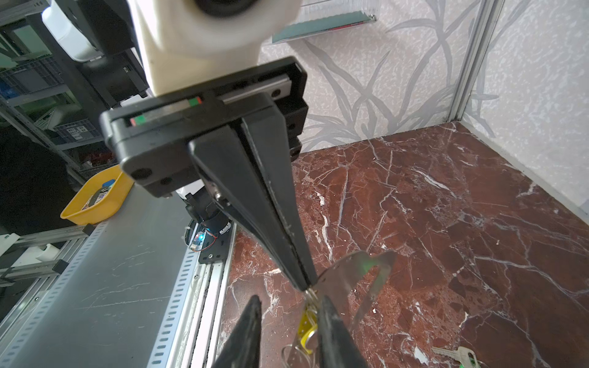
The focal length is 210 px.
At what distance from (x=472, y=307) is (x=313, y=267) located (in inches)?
15.95

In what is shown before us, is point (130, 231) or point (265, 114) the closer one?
point (265, 114)

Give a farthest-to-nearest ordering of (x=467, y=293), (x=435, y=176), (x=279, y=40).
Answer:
(x=435, y=176) > (x=279, y=40) > (x=467, y=293)

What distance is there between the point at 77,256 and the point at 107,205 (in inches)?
6.05

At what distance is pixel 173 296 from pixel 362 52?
768 mm

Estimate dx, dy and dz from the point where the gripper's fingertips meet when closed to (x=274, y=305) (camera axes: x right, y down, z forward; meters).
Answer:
(-0.024, 0.169, 0.311)

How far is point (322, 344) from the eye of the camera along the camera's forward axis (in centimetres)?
7.8

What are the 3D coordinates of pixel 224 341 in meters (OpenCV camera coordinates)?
(-0.115, 0.270, 0.382)

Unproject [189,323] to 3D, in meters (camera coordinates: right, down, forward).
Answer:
(-0.196, 0.259, 0.417)

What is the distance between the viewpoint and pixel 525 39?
0.47 meters

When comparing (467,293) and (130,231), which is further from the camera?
(130,231)

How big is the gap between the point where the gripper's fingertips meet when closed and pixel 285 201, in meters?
0.04

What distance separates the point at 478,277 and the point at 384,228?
168 mm

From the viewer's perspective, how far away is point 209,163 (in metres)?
0.09

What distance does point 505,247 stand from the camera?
0.39 meters

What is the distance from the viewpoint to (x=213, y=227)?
520 mm

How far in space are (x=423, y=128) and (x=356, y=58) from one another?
30.6 cm

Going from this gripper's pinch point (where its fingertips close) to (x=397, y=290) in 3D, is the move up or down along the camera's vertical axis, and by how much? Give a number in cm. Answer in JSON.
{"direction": "down", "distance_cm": 12.9}

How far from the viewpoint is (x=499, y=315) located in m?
0.32

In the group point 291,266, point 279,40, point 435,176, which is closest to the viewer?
point 291,266

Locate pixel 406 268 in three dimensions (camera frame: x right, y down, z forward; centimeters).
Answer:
(23.1, 15.0, 40.0)

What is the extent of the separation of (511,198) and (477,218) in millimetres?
95

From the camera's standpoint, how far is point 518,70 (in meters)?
0.50

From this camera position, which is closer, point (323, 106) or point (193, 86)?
point (193, 86)

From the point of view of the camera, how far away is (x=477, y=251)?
0.39 m

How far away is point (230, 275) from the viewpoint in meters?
0.47

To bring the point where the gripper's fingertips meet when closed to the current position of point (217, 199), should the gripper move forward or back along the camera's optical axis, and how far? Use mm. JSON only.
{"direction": "forward", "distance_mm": 33}
